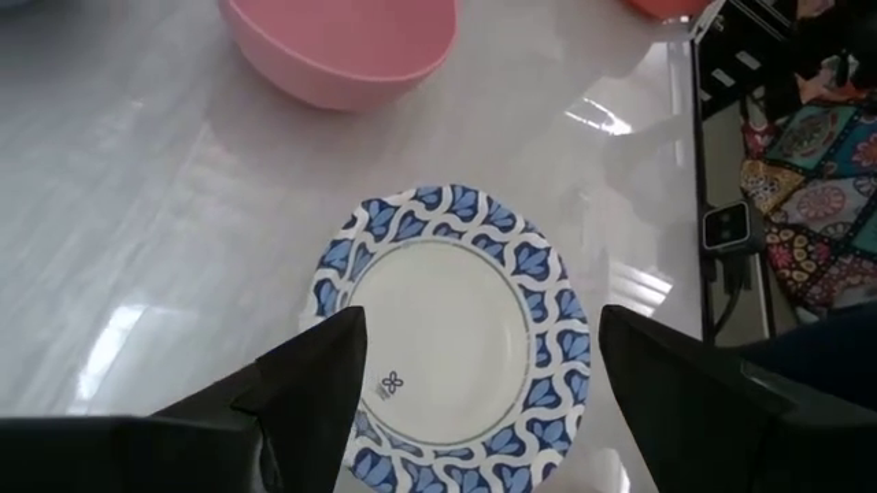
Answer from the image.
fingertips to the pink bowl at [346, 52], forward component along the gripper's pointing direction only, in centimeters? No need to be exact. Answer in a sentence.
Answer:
The approach-axis offset between the TCP and the pink bowl at [346, 52] is 25 centimeters.
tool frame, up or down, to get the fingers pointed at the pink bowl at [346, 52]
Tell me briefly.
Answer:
Move up.
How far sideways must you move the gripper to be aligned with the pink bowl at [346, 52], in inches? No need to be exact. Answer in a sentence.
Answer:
Seen from the wrist camera, the pink bowl at [346, 52] is offset from the fingertips by 3 inches left.
